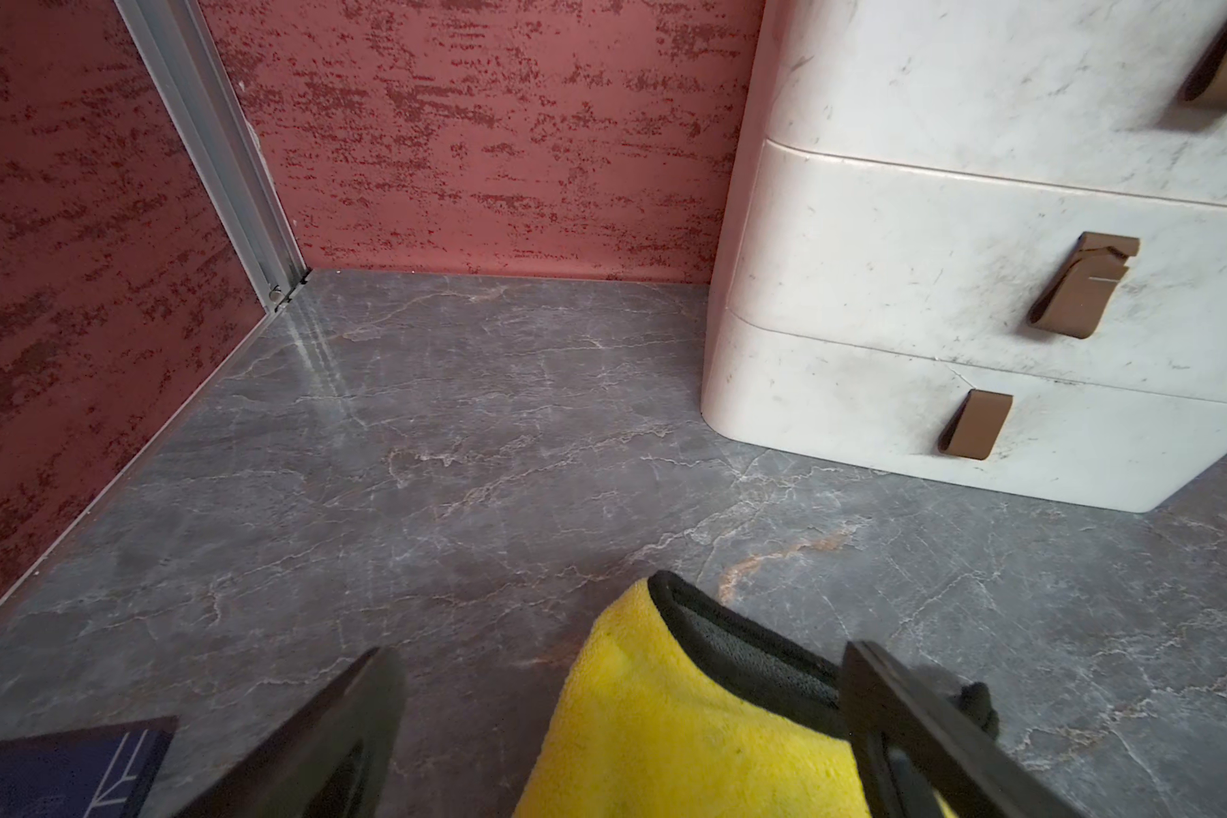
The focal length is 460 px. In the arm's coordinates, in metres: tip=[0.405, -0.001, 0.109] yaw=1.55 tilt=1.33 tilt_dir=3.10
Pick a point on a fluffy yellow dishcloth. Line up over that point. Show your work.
Fluffy yellow dishcloth: at (681, 729)
Spot straight below the gripper: (606, 767)
Offset right in the image ≈ 0.025 m
Offset up in the image ≈ 0.011 m
Image right, in the arm's axes = (cos(yaw), sin(yaw)) = (cos(1.55), sin(1.55)) = (0.021, 1.000)
Image up, in the arm's axes = (-sin(yaw), cos(yaw)) = (-1.000, 0.021)
Move = offset right × image right + offset up × image up = 0.025 × (0.021, 1.000) + 0.011 × (-1.000, 0.021) = (-0.010, 0.025) m
Target = tip + move = (0.405, -0.001) + (-0.010, 0.025) = (0.395, 0.024) m
Length of the move = √((-0.010)² + 0.025²) = 0.027 m
Lined up before the move (within 0.02 m)? 0.027 ≥ 0.02, so no
